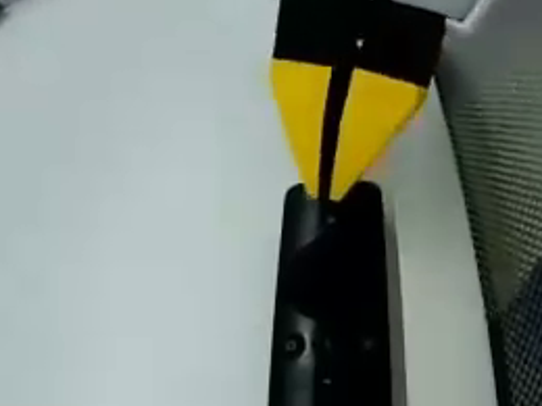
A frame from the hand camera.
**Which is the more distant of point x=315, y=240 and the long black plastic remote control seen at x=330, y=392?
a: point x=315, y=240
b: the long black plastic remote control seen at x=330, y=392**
a

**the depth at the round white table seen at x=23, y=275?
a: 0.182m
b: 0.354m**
a

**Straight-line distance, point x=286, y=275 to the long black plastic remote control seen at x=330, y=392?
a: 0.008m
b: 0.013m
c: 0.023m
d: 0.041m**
d

